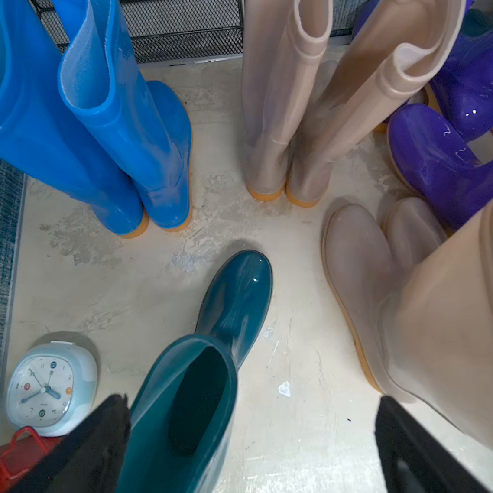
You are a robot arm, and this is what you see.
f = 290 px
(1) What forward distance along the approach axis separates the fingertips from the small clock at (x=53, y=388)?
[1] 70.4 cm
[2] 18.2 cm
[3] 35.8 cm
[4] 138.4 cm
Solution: 2
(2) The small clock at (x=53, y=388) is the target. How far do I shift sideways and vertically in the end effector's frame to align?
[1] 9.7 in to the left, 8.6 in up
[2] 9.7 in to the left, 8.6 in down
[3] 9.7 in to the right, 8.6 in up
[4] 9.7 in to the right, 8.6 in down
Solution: 2
